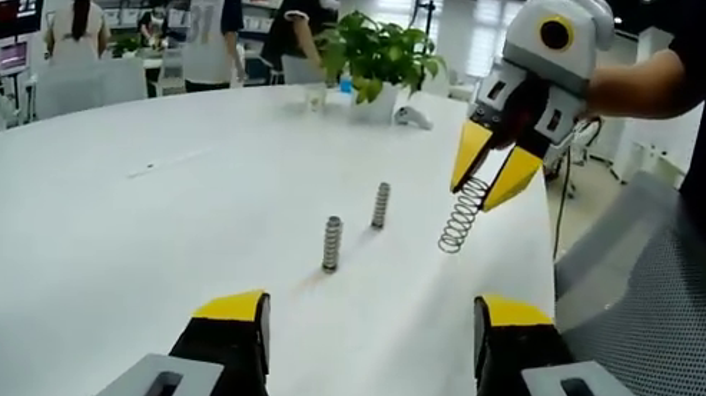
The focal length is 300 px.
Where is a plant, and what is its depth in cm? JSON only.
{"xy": [380, 53], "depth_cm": 84.2}
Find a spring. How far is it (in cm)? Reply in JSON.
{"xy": [332, 228], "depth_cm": 26.2}
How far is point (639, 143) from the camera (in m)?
3.217
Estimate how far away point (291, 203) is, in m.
0.386
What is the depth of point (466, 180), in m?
0.178
